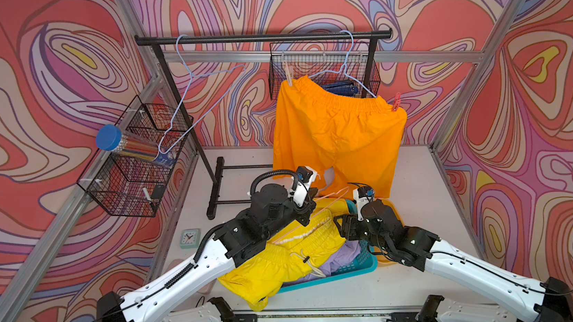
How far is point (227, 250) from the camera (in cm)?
47.8
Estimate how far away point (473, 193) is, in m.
0.998
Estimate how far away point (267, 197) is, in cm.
49.9
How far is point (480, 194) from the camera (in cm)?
95.5
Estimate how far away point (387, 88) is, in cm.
103.1
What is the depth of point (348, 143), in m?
0.784
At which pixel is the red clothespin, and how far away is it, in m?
(398, 100), 0.648 m
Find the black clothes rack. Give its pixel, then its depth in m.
(217, 202), 1.022 m
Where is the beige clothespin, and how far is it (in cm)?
(289, 71), 76.3 cm
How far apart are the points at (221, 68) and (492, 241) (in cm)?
117.6
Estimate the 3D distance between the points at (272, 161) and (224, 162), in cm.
26.7
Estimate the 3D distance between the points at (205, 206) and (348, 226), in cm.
60.3
